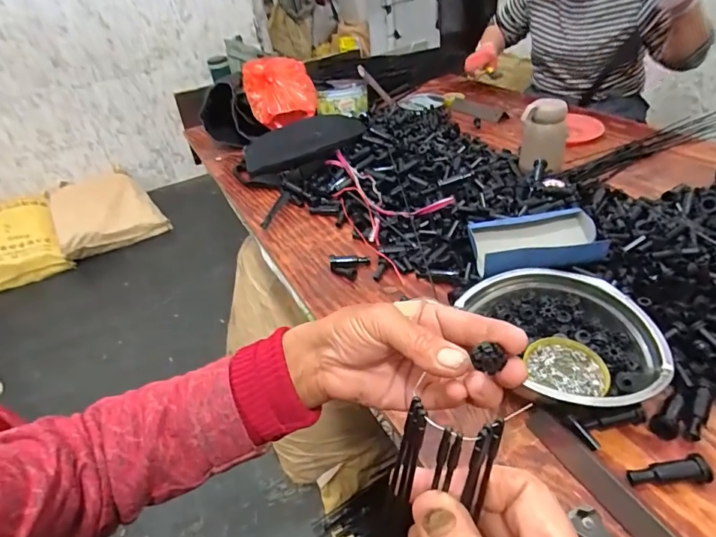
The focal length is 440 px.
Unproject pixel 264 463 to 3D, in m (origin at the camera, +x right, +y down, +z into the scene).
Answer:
(-0.276, 0.576, 1.302)

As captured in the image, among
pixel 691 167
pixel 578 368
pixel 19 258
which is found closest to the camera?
pixel 578 368

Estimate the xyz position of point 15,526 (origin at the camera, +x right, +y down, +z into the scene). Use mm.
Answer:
(-196, 147, 250)

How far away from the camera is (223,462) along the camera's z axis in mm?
335

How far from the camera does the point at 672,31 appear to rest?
117.9 cm

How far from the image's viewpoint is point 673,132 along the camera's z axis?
3.430 feet

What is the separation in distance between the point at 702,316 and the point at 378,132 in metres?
0.679

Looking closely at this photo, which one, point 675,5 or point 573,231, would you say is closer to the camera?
point 573,231

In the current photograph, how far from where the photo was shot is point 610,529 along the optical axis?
0.388 meters

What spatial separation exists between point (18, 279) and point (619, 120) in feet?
9.143

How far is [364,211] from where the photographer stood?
83.1 cm

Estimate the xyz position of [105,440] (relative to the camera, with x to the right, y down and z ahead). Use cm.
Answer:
(-18.6, 12.6, 32.2)

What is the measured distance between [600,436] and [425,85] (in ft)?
4.879

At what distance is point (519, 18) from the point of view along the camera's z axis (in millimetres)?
1605

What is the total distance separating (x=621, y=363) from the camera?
49.0 cm

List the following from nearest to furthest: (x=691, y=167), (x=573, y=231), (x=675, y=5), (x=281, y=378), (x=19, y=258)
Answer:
(x=281, y=378), (x=573, y=231), (x=691, y=167), (x=675, y=5), (x=19, y=258)

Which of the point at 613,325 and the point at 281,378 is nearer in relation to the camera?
the point at 281,378

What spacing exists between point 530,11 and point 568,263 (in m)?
1.320

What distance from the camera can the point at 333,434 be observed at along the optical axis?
115.7cm

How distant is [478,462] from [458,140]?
38.76 inches

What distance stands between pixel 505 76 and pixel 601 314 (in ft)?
7.604

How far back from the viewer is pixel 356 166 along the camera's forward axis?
3.036ft
